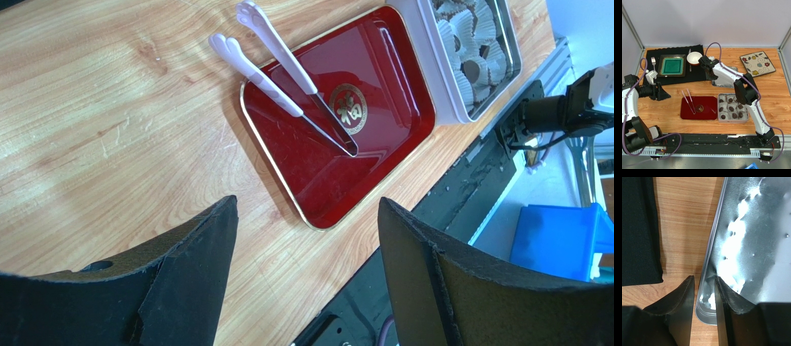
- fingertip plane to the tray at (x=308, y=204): 4 in
